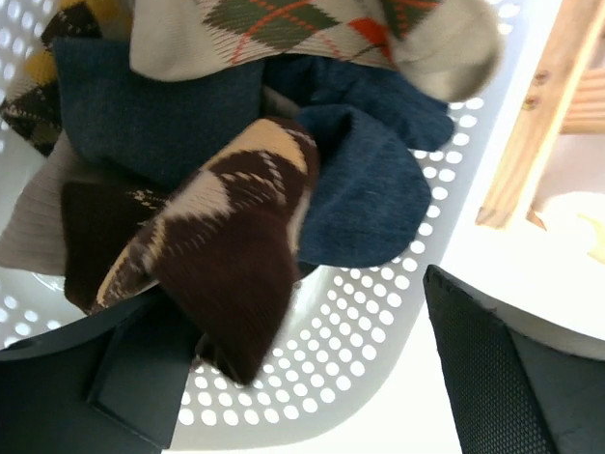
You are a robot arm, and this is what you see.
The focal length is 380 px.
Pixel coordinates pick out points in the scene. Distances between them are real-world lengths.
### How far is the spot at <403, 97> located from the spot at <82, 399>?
17.5 centimeters or so.

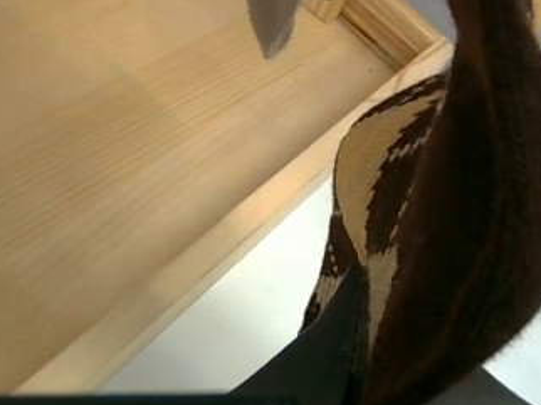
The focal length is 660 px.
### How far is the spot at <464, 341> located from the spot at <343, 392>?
2.0 centimeters or so.

